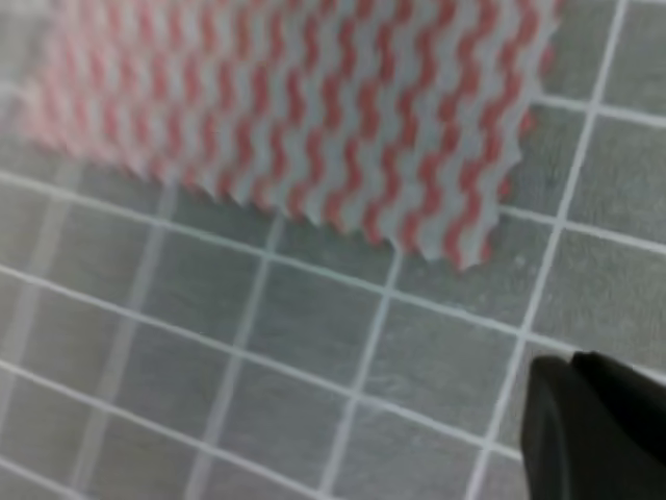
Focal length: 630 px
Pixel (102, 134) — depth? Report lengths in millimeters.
289 mm or so.
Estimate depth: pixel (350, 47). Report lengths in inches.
Its depth is about 10.2 in.
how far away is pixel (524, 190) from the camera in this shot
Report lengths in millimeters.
Approximately 238 mm.
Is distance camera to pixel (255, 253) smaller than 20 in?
yes
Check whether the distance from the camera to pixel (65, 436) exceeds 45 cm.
no
